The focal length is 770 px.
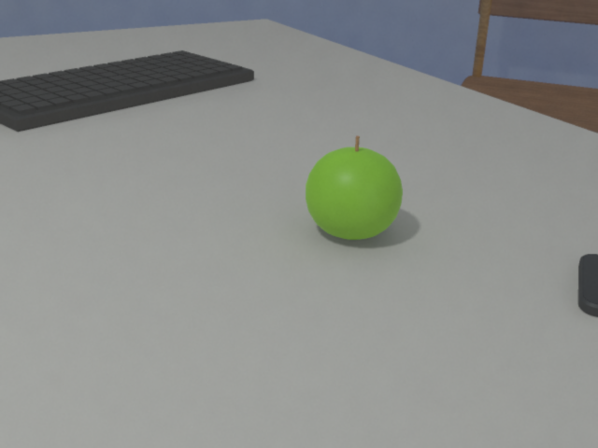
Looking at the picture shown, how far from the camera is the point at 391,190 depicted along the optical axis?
0.50 meters

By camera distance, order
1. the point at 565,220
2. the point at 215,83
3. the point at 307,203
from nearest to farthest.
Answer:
the point at 307,203 → the point at 565,220 → the point at 215,83

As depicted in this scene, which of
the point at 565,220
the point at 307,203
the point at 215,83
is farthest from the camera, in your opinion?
the point at 215,83

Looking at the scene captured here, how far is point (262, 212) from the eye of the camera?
56.7 cm

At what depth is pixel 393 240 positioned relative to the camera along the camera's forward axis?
0.53 metres

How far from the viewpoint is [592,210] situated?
59.3 centimetres

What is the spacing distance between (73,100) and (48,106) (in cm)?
2.8

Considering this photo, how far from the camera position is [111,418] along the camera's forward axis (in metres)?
0.35

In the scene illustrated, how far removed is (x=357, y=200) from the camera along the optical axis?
49.4 cm

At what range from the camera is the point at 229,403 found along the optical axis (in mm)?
364

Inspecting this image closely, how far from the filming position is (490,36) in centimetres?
283.2

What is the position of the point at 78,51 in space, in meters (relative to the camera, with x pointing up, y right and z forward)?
(0.228, -0.291, 1.021)

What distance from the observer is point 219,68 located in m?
0.89

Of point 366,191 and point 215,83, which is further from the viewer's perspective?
point 215,83

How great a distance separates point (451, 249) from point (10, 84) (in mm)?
513

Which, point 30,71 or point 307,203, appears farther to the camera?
point 30,71

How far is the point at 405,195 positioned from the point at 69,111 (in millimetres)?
345

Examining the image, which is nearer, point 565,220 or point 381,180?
point 381,180

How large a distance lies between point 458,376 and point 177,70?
23.25 inches

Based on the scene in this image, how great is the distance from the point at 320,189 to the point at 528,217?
17.4cm

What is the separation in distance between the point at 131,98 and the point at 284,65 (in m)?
0.26

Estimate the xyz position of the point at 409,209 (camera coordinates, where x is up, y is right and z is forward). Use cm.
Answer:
(1.1, 8.3, 58.2)

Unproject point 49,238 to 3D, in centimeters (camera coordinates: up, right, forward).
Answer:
(-1.0, -16.7, 51.6)
